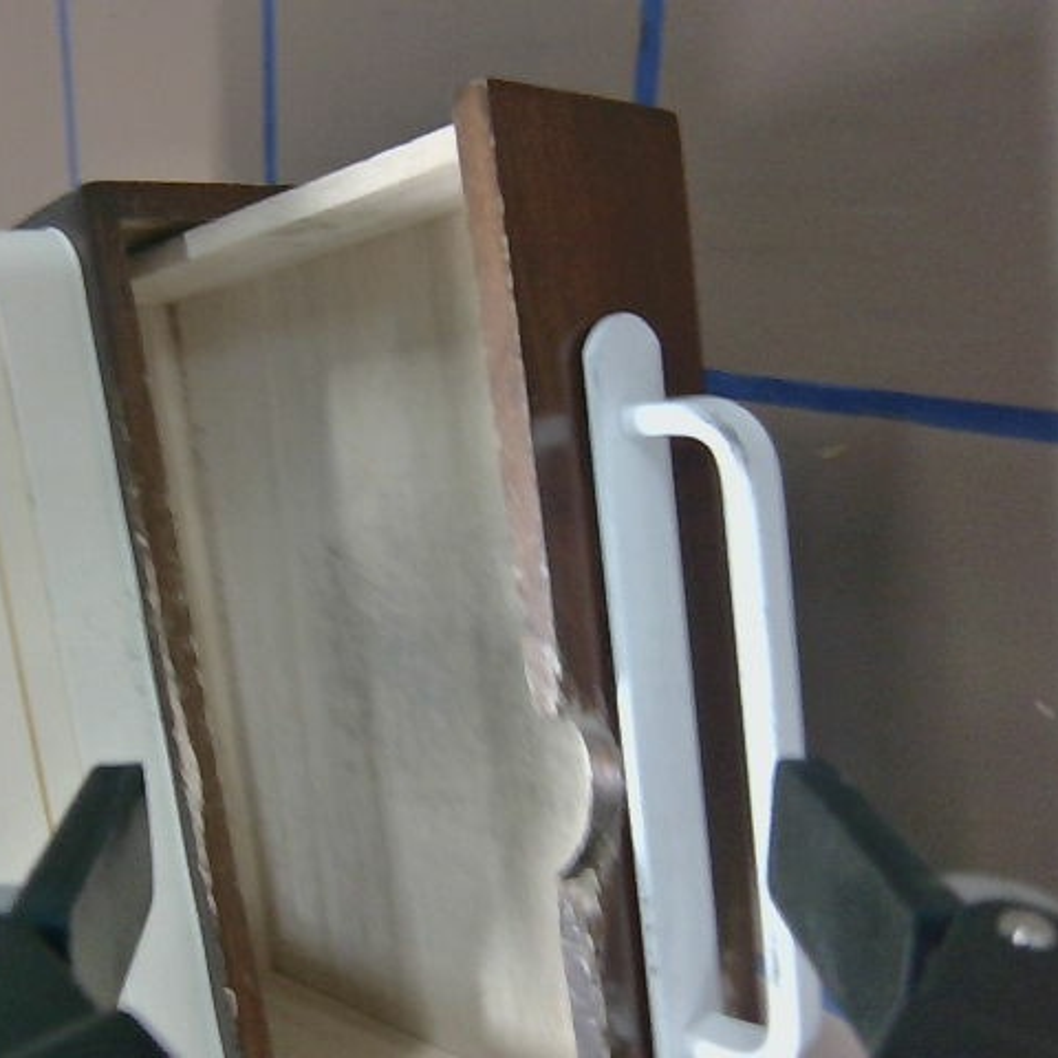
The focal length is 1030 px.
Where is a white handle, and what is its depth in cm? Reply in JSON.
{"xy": [635, 419], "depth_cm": 22.8}
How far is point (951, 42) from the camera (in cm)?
30.6
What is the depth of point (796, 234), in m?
0.353
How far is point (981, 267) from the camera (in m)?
0.313
